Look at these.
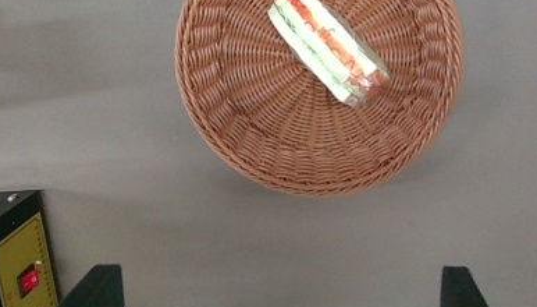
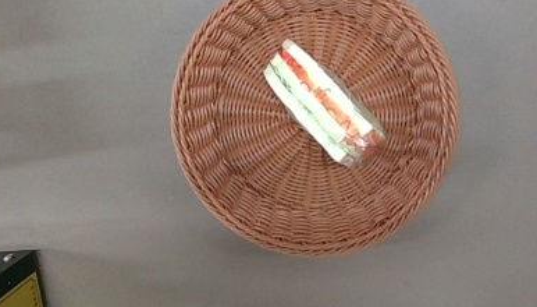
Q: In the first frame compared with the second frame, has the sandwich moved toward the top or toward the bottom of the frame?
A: toward the top
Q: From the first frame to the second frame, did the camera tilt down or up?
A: up
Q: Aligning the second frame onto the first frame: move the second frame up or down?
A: up
